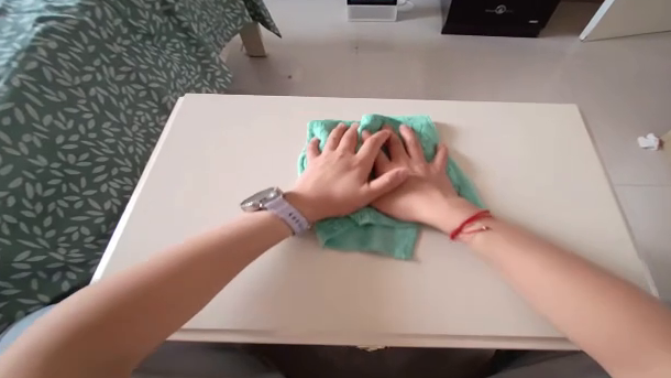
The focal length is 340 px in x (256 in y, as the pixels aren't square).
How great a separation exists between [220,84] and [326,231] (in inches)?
28.78

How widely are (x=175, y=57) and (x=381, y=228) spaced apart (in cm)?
73.8

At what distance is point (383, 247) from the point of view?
1.073ft

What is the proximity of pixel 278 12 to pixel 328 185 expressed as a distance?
1.594 meters

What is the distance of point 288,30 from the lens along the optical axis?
4.874 feet

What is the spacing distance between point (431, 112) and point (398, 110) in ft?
0.145

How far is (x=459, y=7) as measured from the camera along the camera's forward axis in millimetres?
1350

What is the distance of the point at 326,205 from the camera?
1.095ft

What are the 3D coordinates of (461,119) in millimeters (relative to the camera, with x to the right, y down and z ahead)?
(170, -121, 461)

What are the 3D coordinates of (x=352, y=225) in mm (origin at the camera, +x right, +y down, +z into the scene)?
(19, 50, 343)

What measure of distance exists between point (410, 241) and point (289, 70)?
1.254 meters

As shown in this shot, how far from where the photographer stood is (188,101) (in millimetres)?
500

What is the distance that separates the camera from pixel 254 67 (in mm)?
1433

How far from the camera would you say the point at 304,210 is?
32.9 centimetres

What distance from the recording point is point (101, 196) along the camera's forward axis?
0.578 meters

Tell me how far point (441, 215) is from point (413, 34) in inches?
59.65

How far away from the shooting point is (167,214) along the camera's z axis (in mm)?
390

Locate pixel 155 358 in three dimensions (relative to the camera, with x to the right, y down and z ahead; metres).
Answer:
(-0.223, 0.281, 0.416)
